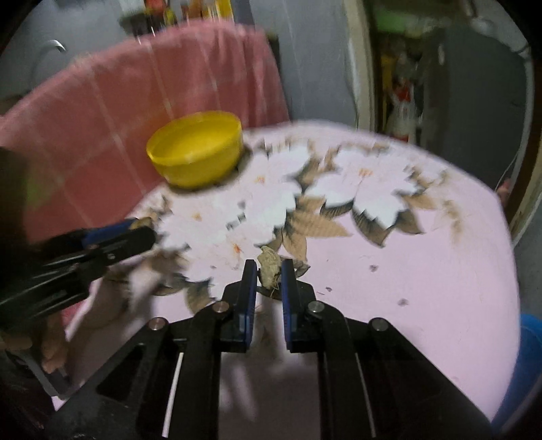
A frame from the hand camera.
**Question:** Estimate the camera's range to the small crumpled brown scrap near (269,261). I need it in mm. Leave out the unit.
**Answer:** 115

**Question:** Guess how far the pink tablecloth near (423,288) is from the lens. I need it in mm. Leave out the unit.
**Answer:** 102

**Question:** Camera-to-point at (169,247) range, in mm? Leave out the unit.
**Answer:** 190

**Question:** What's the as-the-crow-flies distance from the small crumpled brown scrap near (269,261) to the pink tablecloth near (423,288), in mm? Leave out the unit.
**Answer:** 105

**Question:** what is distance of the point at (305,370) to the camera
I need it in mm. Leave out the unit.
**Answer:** 93

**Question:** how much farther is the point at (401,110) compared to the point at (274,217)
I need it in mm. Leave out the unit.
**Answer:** 822

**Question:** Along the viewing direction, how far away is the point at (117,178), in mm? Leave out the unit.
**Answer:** 239

